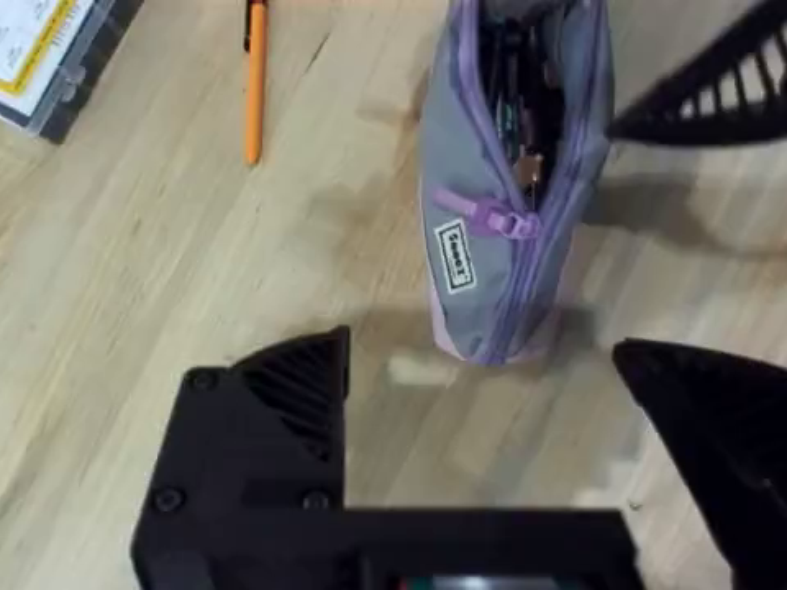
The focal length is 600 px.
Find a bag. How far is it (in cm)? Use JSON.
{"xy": [497, 230], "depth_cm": 29.9}
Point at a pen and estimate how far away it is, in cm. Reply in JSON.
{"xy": [253, 153], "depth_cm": 40.9}
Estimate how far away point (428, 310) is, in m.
0.386
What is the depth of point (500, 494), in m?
0.367
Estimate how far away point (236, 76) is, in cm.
42.3
